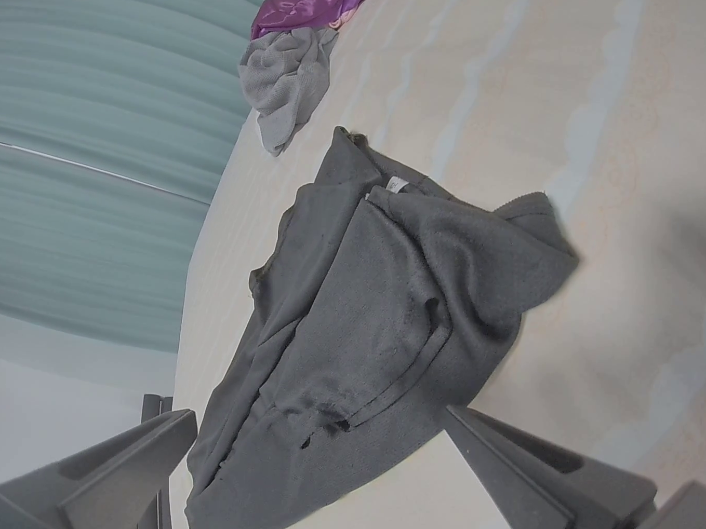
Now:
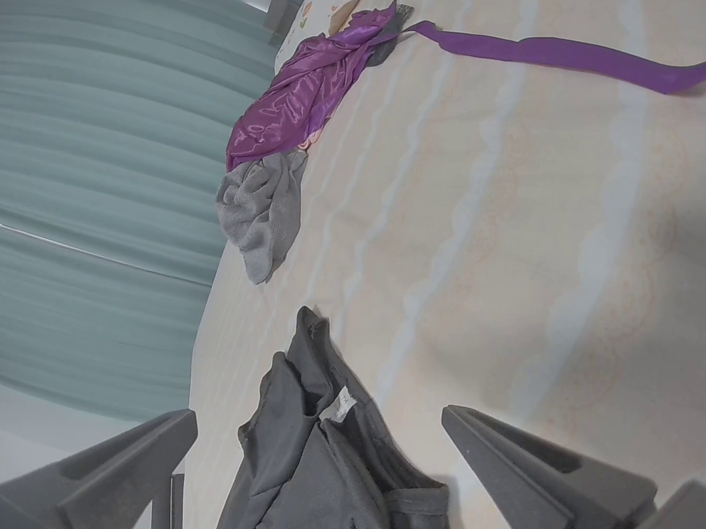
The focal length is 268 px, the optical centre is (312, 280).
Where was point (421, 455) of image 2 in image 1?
[502, 190]
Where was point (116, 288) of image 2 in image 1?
[114, 205]
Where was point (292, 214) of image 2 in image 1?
[321, 78]
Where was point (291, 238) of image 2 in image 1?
[319, 95]
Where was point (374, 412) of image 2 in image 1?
[431, 185]
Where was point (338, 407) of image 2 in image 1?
[386, 193]
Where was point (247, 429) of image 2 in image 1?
[259, 273]
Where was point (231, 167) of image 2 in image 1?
[258, 37]
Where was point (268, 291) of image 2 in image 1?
[287, 155]
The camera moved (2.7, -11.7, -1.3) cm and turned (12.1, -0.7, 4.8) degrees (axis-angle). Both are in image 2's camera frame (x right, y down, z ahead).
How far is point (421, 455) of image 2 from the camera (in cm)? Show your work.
In image 1: (502, 190)
Lens distortion: too large to triangulate
Depth by eye ≈ 12.1 cm
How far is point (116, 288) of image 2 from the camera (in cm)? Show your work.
In image 1: (114, 205)
Lens distortion: too large to triangulate
Depth by eye ≈ 156.6 cm
